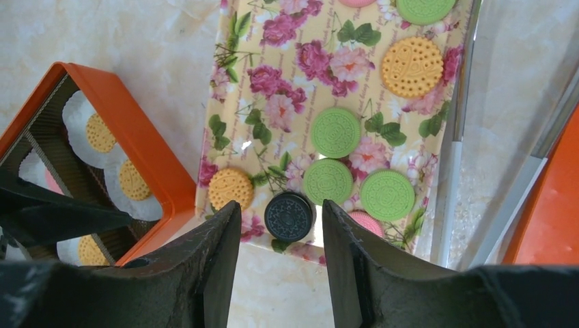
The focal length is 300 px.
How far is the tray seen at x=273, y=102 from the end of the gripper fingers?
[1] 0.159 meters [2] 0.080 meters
1
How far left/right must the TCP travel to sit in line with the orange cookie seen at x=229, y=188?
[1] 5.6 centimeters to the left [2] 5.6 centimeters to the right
1
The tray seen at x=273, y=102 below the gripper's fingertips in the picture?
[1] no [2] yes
1
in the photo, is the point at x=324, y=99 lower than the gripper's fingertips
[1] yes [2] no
2
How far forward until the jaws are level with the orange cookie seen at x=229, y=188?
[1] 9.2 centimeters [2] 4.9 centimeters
1
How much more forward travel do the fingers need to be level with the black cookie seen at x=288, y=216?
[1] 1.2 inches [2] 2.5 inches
2
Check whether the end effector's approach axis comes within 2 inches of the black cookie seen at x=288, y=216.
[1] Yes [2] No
2
